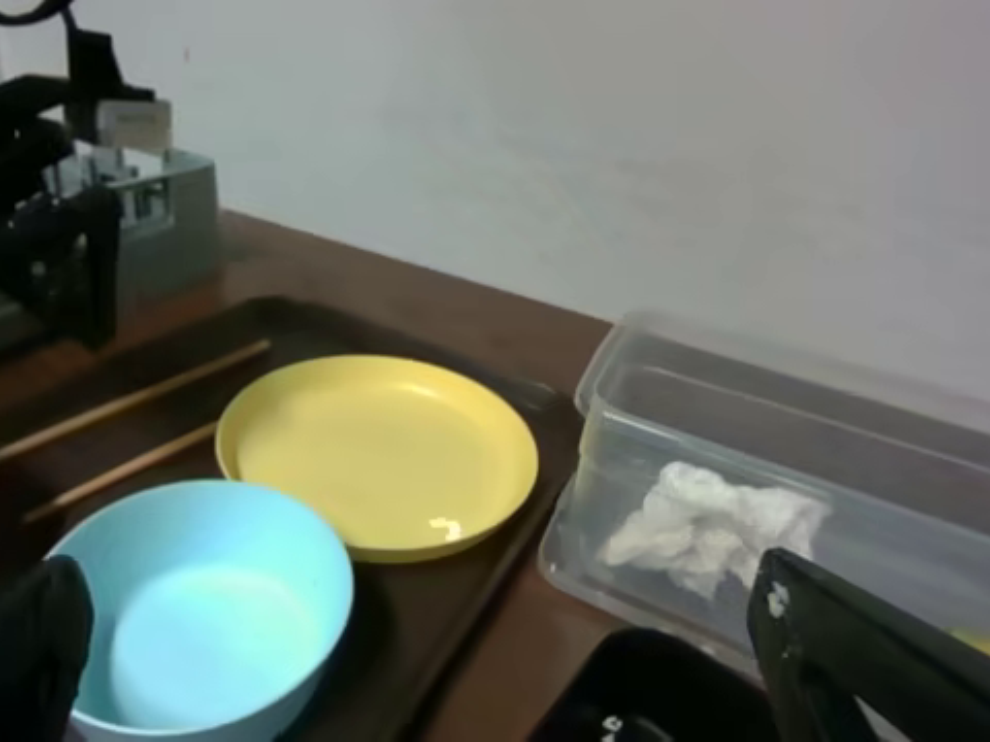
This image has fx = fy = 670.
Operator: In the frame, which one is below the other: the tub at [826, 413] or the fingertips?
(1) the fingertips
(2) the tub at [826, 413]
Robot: (1) the fingertips
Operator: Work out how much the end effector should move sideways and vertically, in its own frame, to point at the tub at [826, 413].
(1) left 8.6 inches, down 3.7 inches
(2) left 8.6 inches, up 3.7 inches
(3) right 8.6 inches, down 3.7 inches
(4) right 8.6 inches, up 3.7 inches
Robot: (3) right 8.6 inches, down 3.7 inches
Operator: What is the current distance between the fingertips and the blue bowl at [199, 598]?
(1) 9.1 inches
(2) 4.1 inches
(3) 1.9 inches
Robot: (1) 9.1 inches
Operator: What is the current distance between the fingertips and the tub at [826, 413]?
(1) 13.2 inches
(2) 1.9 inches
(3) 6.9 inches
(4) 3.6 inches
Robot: (1) 13.2 inches
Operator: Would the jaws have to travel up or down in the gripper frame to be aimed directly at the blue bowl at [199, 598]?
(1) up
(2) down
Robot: (2) down
